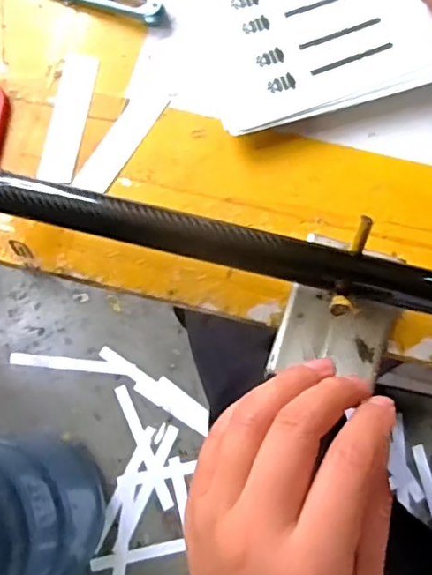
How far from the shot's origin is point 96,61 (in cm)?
35.9

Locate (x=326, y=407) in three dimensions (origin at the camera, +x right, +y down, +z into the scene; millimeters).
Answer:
(44, 48, 220)

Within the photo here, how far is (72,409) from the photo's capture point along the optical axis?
1024 mm

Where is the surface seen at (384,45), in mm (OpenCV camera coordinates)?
(100, -143, 324)

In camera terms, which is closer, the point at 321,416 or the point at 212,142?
the point at 321,416

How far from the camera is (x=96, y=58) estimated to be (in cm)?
36.0

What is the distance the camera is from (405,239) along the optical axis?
30.9 centimetres

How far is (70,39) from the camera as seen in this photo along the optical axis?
36.3 centimetres

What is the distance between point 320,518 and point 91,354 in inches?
34.99

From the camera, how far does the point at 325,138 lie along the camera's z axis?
0.331 m

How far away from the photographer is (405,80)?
0.321 metres

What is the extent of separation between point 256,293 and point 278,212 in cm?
4.9

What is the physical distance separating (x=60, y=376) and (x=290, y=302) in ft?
2.620

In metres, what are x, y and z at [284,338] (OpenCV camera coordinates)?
(0.037, 0.027, 0.299)

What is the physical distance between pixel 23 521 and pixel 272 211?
0.558 meters

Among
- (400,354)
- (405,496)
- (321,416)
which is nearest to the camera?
(321,416)

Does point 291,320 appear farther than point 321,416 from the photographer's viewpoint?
Yes

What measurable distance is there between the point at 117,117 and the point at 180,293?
0.118 metres

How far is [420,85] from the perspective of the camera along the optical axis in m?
0.320

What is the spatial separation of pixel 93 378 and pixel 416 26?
83.9 centimetres

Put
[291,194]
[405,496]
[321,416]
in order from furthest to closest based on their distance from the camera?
[405,496] → [291,194] → [321,416]

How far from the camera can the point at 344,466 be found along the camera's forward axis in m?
0.205

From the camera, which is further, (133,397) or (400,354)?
(133,397)
